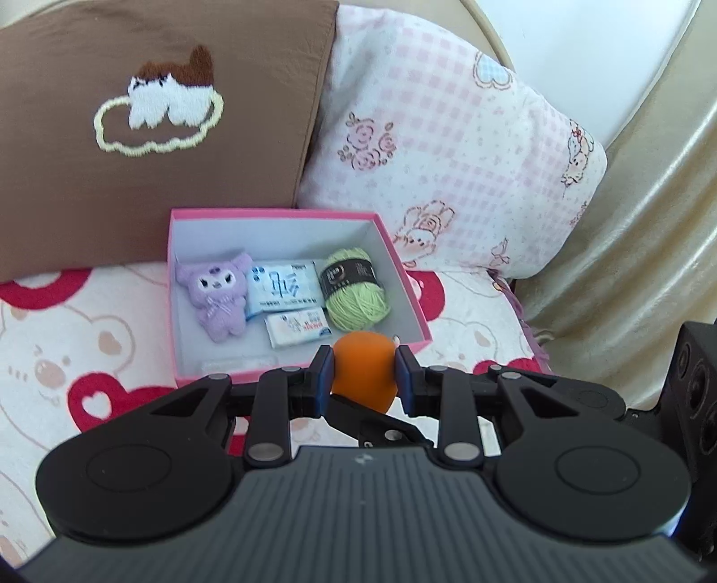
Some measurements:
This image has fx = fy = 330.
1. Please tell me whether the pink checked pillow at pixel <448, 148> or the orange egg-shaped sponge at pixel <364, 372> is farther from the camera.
It's the pink checked pillow.
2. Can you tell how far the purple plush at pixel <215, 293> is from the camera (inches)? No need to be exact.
I'd estimate 15 inches.
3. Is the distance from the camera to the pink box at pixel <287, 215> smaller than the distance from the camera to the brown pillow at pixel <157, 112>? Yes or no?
no
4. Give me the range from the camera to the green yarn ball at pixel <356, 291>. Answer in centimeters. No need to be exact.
Roughly 43 centimeters from the viewpoint.
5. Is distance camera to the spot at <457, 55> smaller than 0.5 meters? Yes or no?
yes
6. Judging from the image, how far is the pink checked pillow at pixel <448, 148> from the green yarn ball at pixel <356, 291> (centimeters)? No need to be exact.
Close to 24 centimeters.
